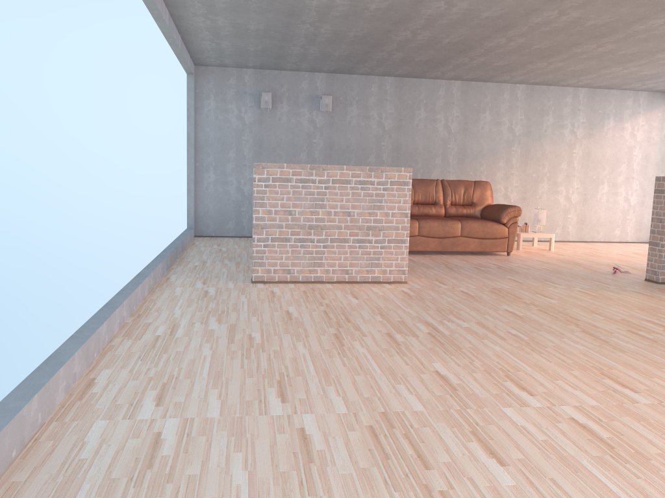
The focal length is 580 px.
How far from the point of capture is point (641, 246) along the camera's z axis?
919 cm

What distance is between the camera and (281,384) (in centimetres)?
267

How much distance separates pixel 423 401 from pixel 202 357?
3.90ft

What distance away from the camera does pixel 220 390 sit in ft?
8.41

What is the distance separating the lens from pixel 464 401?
2522mm

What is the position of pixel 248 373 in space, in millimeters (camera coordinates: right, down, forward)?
(-407, 605, 2789)

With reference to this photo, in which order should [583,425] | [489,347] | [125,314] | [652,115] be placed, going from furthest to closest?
[652,115]
[125,314]
[489,347]
[583,425]

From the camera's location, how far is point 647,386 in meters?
2.78

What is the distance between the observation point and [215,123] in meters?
8.38

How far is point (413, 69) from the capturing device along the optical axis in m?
8.04

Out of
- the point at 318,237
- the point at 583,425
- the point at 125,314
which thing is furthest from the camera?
the point at 318,237

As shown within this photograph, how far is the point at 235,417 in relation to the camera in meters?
2.28

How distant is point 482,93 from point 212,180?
4.35 meters

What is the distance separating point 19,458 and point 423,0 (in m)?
4.48

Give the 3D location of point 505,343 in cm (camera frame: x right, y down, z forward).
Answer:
(104, 57, 345)

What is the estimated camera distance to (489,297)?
4792 mm

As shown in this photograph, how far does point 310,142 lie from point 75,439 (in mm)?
6970

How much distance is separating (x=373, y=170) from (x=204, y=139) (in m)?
4.06

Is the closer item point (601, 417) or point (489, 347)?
point (601, 417)

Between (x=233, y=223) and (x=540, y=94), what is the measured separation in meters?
5.19

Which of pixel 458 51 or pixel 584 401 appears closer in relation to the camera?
pixel 584 401

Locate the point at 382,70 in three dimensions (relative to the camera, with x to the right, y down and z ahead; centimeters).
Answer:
(71, -254, 816)

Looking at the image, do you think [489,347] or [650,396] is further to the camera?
[489,347]
